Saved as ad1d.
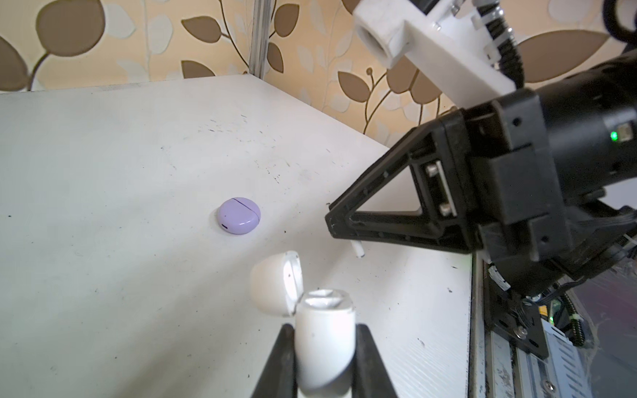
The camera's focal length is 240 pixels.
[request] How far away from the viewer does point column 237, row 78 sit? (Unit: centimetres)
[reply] 69.5
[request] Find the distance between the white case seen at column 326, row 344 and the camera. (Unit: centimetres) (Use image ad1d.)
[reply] 7.4
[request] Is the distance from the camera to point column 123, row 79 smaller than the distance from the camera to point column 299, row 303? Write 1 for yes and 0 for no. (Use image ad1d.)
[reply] 0
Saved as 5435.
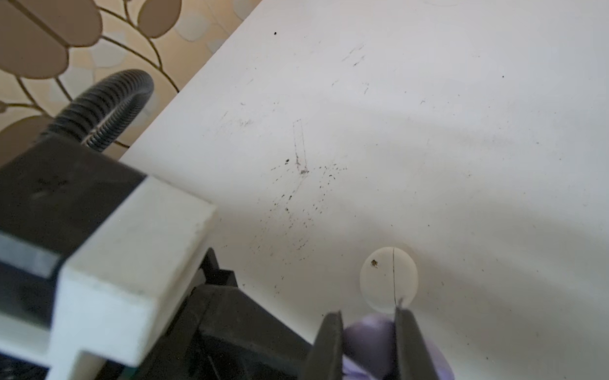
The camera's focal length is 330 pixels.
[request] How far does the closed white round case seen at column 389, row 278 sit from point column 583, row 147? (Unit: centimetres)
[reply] 20.5
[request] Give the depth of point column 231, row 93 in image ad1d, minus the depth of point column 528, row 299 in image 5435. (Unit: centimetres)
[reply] 37.1
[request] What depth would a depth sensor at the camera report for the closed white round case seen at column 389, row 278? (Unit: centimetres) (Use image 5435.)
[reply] 27.1
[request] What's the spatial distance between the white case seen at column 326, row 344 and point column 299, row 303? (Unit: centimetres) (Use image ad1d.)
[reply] 1.5
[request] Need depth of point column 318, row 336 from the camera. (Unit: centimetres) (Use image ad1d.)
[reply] 7.4
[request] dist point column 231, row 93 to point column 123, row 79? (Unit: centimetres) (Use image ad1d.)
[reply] 21.1
